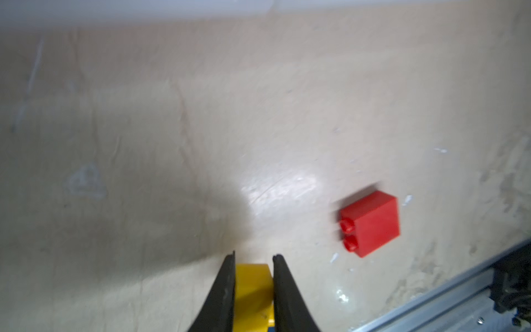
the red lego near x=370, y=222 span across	1.8 in
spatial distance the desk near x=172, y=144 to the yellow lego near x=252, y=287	3.0 in
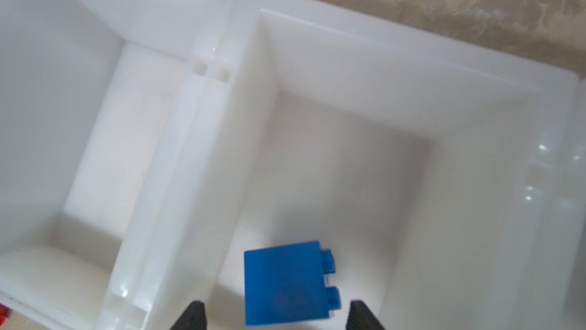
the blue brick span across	1.6 in
